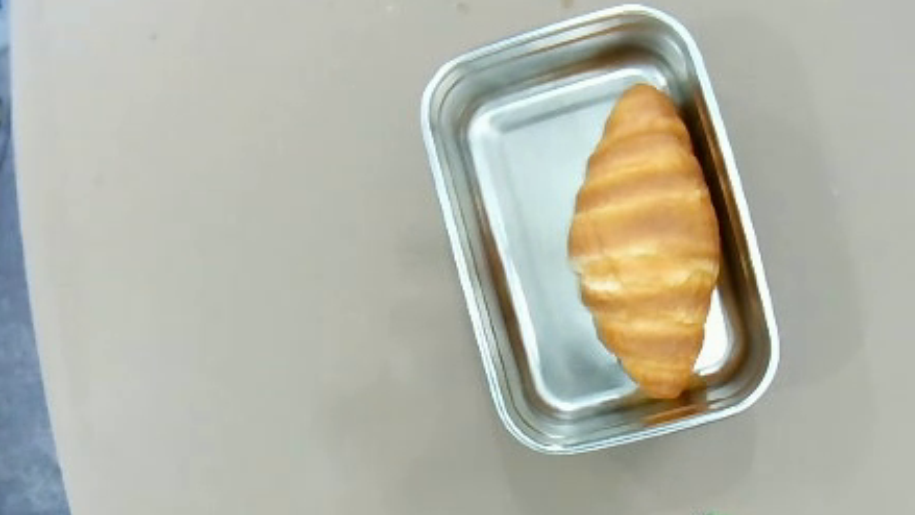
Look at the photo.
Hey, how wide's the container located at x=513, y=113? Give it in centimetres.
about 12.8 cm
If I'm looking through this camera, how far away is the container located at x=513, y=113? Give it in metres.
about 0.372 m
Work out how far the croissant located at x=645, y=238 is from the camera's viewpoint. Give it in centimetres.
about 32.2 cm
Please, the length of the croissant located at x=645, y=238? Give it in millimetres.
about 146 mm
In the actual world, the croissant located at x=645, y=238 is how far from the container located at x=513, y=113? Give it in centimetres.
about 10.1 cm
